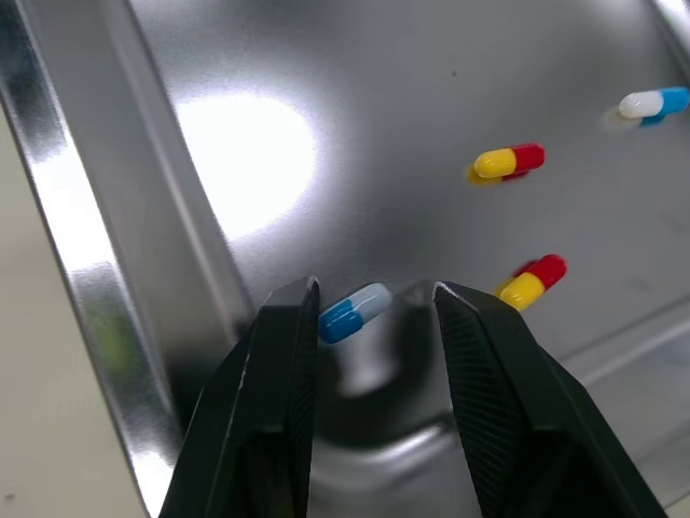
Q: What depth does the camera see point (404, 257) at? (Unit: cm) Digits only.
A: 10.9
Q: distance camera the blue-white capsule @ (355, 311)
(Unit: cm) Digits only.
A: 10.4
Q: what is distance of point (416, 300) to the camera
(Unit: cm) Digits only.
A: 10.8
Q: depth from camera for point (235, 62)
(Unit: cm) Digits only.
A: 11.3
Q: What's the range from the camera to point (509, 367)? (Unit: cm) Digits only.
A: 6.4
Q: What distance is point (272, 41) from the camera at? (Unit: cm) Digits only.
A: 11.5
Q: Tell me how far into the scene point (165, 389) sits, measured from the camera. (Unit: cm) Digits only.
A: 7.7
